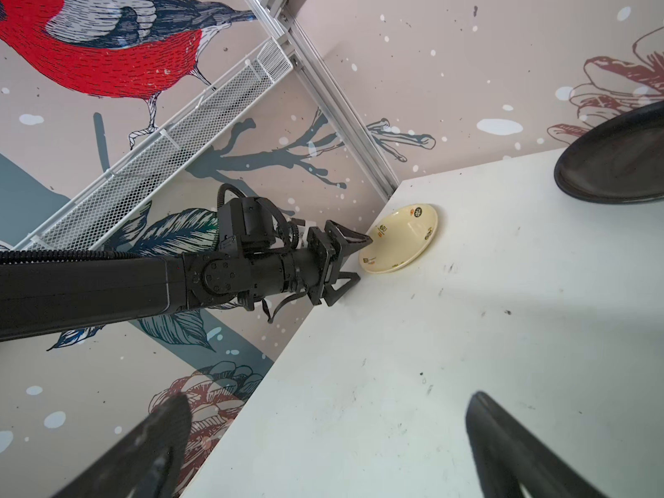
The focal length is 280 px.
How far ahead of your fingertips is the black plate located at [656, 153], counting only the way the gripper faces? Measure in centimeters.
23.4cm
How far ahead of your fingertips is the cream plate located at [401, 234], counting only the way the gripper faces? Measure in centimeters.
39.4cm
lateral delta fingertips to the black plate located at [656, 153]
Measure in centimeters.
right 34.3cm
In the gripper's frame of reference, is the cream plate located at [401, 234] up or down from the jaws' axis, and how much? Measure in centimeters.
down 12.3cm
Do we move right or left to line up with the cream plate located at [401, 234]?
right
